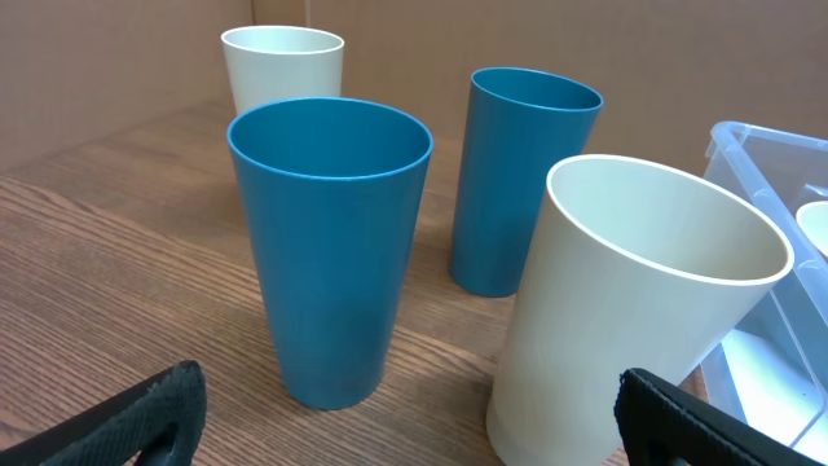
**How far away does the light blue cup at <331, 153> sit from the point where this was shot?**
about 23.6 centimetres

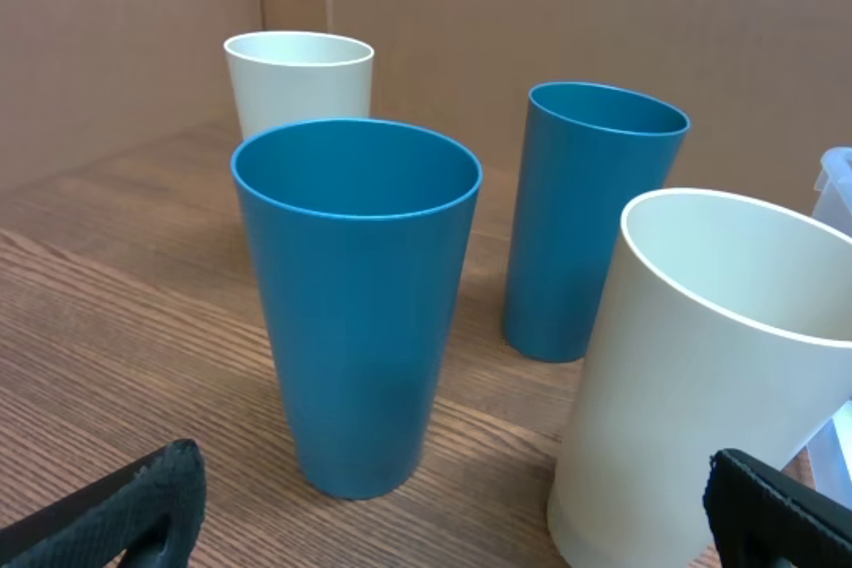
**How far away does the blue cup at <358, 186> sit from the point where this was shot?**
about 23.6 centimetres

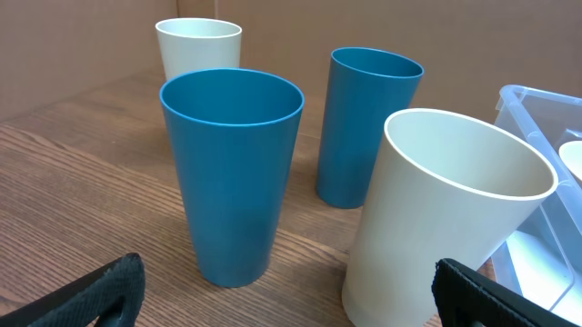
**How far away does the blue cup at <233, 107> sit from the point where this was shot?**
about 23.6 centimetres

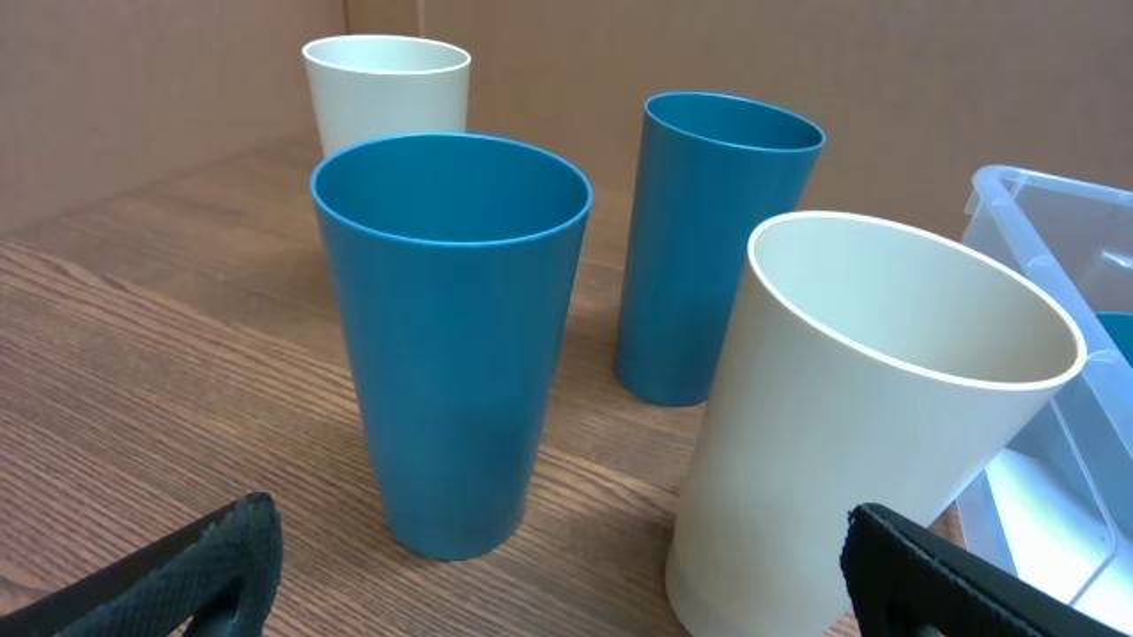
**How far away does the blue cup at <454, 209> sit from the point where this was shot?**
about 23.6 centimetres

